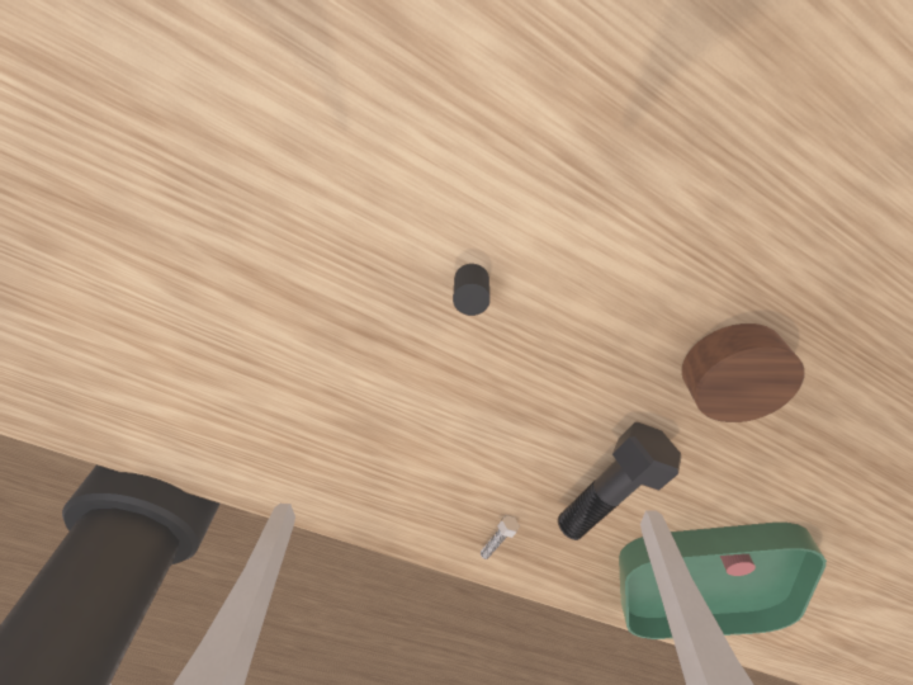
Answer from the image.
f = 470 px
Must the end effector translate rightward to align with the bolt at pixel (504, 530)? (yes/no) Yes.
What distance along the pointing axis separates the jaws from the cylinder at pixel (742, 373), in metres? Approximately 0.107m.
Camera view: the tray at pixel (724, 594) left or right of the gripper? Right.
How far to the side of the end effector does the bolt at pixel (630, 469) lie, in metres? 0.091m to the right.
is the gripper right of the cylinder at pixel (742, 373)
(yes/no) No.
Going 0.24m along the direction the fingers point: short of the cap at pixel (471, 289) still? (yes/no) No.
